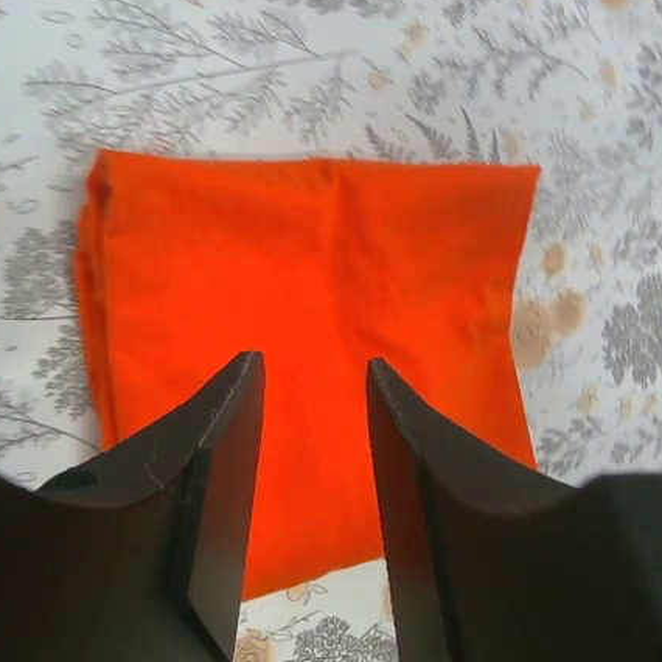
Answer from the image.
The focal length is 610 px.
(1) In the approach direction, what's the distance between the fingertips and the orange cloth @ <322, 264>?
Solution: 4.6 in
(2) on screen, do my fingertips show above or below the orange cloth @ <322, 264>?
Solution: below
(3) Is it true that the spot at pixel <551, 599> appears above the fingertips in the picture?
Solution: no
